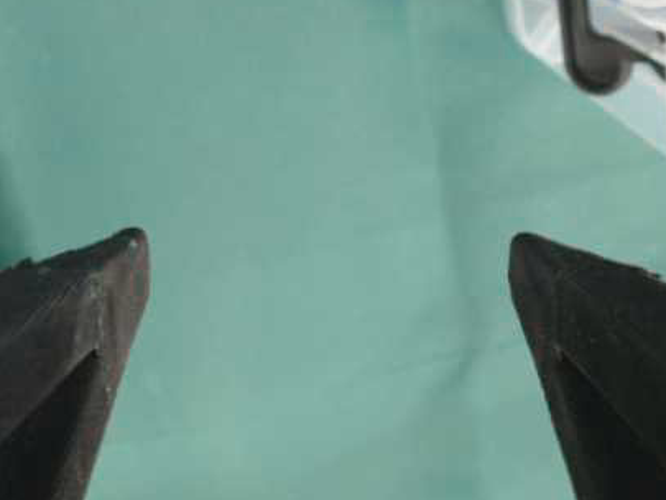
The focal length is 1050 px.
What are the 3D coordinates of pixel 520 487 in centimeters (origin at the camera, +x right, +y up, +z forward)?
(9.4, -11.9, 52.9)

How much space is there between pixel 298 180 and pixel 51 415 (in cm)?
30.8

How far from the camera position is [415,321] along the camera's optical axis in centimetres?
47.9

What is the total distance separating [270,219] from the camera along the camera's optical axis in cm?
44.6

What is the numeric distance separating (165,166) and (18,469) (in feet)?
0.998

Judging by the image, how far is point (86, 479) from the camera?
0.141m

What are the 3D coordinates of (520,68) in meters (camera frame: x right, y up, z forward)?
(0.079, 0.076, 0.438)

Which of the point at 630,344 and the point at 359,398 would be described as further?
the point at 359,398

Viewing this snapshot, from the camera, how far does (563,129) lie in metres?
0.454

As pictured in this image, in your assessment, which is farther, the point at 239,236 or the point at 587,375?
the point at 239,236

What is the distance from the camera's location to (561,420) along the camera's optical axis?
0.144 meters

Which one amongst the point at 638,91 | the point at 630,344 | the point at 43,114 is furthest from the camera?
the point at 43,114

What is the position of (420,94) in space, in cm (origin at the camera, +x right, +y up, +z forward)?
(3.6, 6.5, 43.5)

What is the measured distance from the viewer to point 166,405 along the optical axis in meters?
0.474

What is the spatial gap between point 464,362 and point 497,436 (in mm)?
47

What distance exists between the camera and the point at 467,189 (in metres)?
0.457

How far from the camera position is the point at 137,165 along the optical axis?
0.425 meters

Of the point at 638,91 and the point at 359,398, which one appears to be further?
the point at 359,398

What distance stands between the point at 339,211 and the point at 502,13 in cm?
10.7

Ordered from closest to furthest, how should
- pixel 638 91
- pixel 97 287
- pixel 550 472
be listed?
pixel 97 287
pixel 638 91
pixel 550 472

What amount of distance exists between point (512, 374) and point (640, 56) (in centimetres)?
22.2

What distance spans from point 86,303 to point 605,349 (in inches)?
2.54

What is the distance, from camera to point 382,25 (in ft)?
1.379
